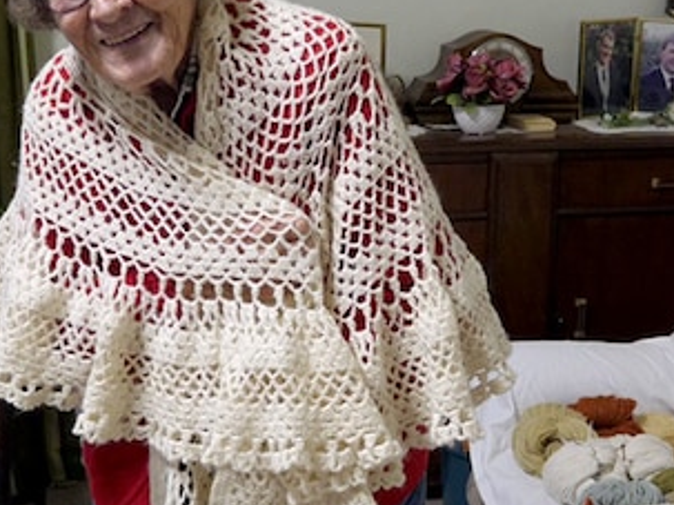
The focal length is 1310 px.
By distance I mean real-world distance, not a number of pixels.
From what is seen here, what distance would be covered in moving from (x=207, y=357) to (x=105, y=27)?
318 mm

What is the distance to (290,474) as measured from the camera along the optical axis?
122cm

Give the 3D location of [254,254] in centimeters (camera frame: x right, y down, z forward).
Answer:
(-8, 0, 121)

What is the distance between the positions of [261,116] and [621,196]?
190 cm

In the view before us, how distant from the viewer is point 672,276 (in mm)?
3063

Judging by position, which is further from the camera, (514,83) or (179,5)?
(514,83)

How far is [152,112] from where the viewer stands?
1.24 metres

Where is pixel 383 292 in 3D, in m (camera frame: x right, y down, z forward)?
(0.04, 0.04, 1.25)

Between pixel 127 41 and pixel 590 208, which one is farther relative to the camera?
pixel 590 208

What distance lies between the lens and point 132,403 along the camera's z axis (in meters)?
1.27

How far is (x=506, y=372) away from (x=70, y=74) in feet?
1.79

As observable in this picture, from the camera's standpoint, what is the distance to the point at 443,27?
3290mm

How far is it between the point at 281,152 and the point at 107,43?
19 centimetres

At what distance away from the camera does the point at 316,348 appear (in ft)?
3.97

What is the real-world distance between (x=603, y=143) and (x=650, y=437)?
2.69ft

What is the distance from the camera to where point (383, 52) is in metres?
3.20

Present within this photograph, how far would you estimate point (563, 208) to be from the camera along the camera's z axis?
298 centimetres

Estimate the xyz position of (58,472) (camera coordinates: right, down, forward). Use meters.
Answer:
(-0.68, 0.54, 3.19)

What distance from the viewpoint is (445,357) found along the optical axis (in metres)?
1.25

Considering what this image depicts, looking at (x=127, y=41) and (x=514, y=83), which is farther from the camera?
(x=514, y=83)

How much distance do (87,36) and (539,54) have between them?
207 cm
